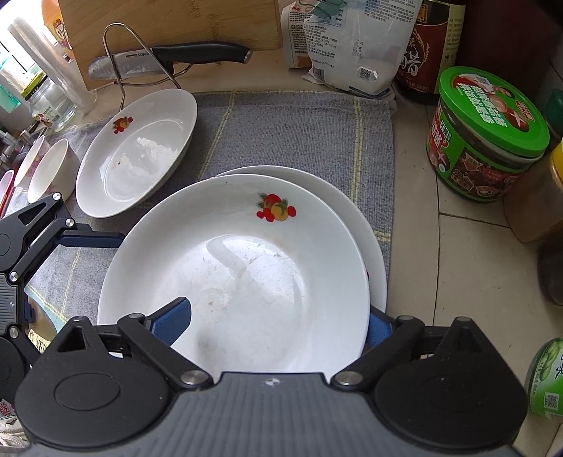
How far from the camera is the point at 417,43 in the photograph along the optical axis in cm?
16.0

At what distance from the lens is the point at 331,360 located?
111 mm

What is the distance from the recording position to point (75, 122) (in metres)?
0.398

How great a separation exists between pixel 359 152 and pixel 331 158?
0.026 m

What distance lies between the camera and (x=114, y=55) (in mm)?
251

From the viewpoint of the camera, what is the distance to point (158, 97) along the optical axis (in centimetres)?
27.9

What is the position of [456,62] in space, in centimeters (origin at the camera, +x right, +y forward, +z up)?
(18.0, 16.4, 17.2)

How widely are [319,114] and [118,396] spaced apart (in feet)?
0.884

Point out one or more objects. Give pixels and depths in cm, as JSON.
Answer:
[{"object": "top plate", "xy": [246, 266], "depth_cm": 16.1}, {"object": "bench cloth", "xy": [281, 133], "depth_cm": 24.3}, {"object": "lone plate", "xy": [137, 155], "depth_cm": 27.8}]

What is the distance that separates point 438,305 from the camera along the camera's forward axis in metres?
0.159

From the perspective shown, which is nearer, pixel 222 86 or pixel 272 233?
pixel 272 233

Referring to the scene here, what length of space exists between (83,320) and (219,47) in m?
0.278

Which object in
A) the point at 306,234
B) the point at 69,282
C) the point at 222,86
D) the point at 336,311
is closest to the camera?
the point at 336,311

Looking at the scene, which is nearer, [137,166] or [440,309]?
[440,309]

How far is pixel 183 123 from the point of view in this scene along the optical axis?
26.7 cm

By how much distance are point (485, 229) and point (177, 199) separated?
245 millimetres

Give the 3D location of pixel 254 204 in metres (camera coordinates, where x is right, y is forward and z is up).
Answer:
(-0.012, 0.161, 0.021)

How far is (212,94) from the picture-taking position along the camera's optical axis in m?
0.286
